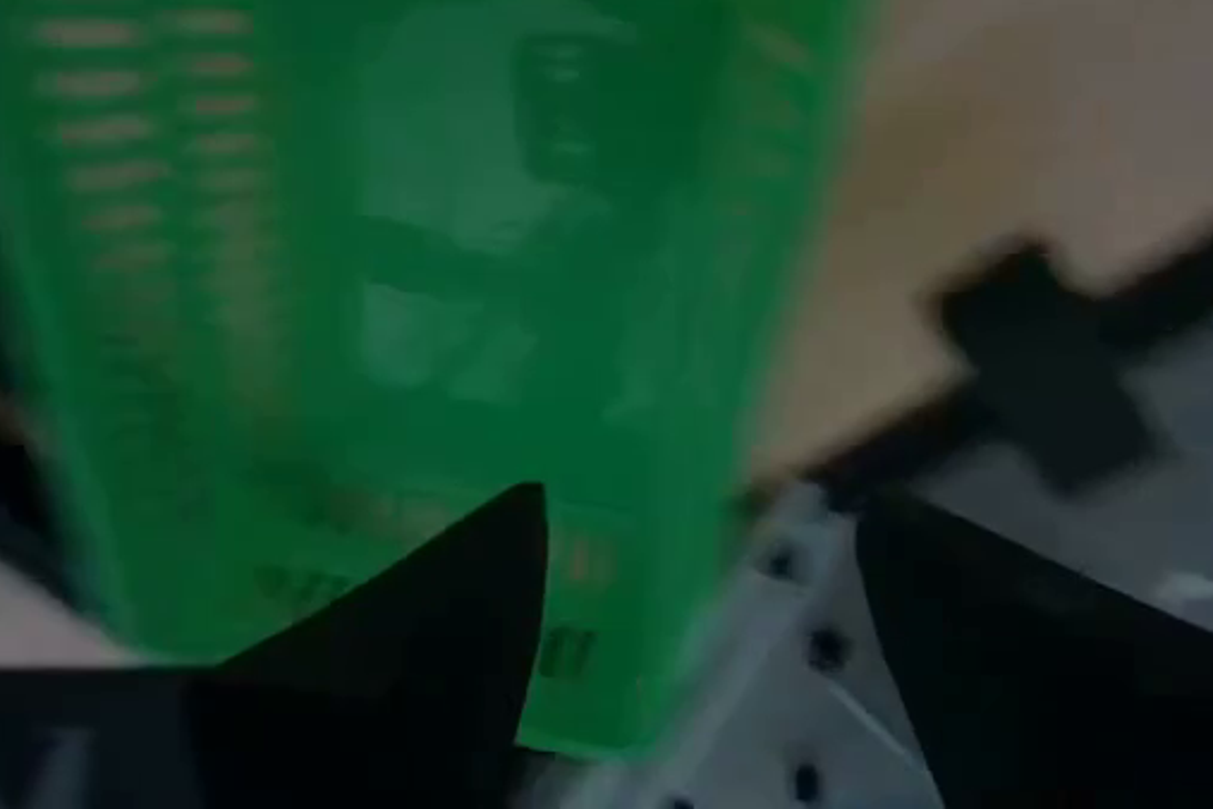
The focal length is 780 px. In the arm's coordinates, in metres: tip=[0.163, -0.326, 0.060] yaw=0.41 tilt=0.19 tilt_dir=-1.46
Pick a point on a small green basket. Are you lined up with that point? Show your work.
Small green basket: at (400, 307)
Where the gripper would land: (706, 308)
Offset right in the picture ≈ -0.071 m
Offset up in the picture ≈ -0.003 m
Picture right, in the arm's axes = (cos(yaw), sin(yaw)) = (cos(0.41), sin(0.41)) = (0.917, 0.399)
Picture up, in the arm's axes = (-sin(yaw), cos(yaw)) = (-0.399, 0.917)
Move = offset right · picture right + offset up · picture up = -0.071 · (0.917, 0.399) + (-0.003) · (-0.399, 0.917) = (-0.064, -0.031) m
New position = tip + move = (0.163, -0.326) + (-0.064, -0.031) = (0.099, -0.357) m
Distance to move = √((-0.064)² + (-0.031)²) = 0.071 m
Lined up (within 0.02 m)? 0.071 ≥ 0.02, so no
